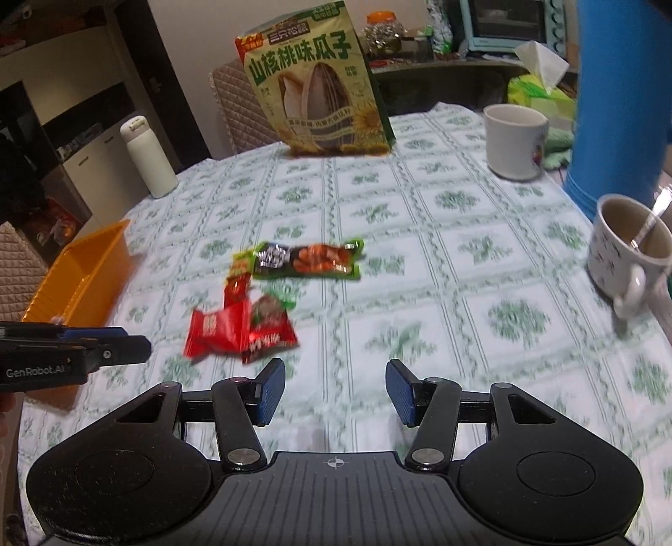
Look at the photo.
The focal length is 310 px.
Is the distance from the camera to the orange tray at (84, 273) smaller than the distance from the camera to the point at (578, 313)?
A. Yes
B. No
B.
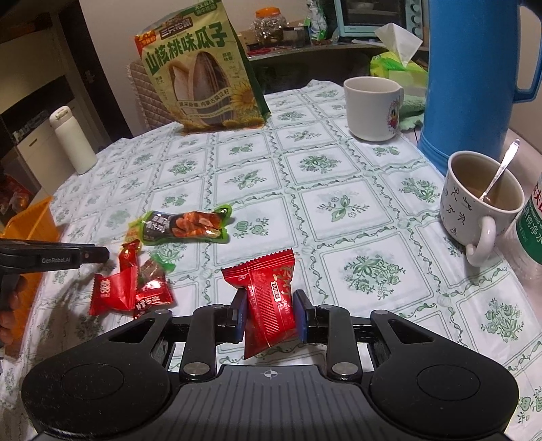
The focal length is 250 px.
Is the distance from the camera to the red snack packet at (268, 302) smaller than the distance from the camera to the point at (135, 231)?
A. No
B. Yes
B.
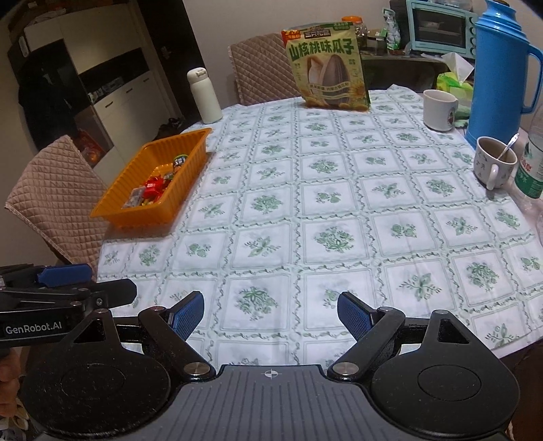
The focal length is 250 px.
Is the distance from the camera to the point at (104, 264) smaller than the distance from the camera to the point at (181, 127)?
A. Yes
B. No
A.
